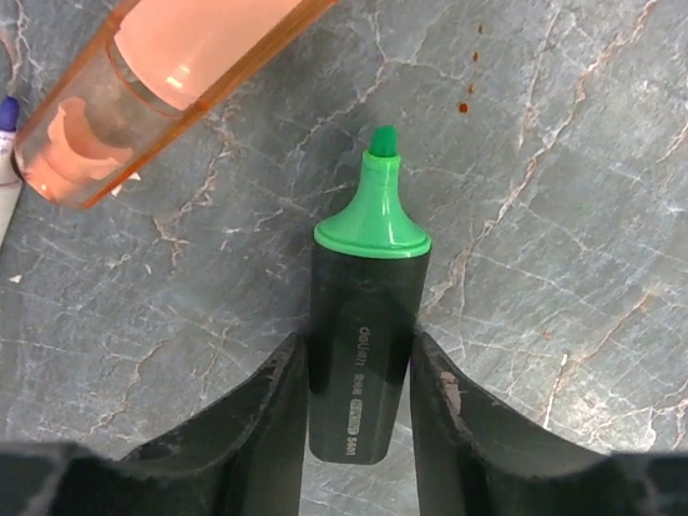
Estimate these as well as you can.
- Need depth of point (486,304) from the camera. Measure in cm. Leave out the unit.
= 14.3
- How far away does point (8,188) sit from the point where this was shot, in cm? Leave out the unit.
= 12.7
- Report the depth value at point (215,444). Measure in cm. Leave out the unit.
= 7.4
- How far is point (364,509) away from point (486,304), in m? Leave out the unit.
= 0.091
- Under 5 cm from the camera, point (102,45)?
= No
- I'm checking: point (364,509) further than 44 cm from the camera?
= No
